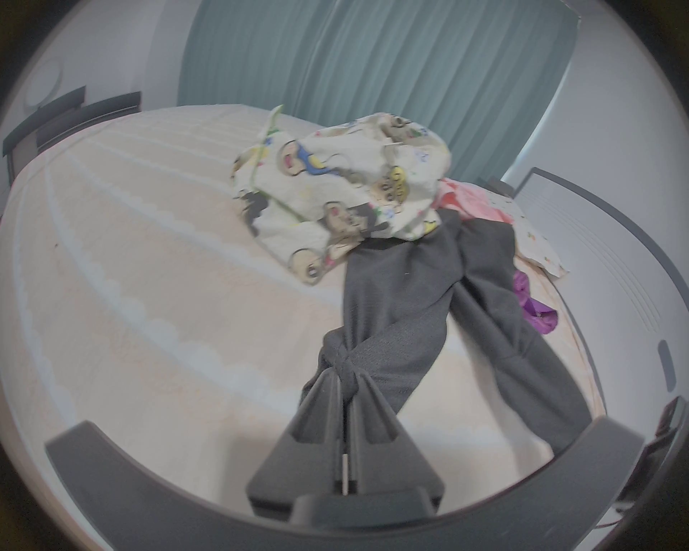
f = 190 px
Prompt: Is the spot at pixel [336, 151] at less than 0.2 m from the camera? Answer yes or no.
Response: Yes.

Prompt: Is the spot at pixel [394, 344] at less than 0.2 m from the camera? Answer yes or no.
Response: Yes.

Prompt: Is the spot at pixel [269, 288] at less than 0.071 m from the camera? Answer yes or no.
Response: No.

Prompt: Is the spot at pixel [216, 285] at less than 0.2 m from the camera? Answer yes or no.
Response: Yes.

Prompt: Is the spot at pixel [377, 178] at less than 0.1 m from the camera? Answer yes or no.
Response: No.

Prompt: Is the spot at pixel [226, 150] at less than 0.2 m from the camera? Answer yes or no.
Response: No.

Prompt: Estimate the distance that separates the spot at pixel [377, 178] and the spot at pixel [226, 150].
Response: About 0.289 m.

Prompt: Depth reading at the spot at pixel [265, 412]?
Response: About 0.074 m.

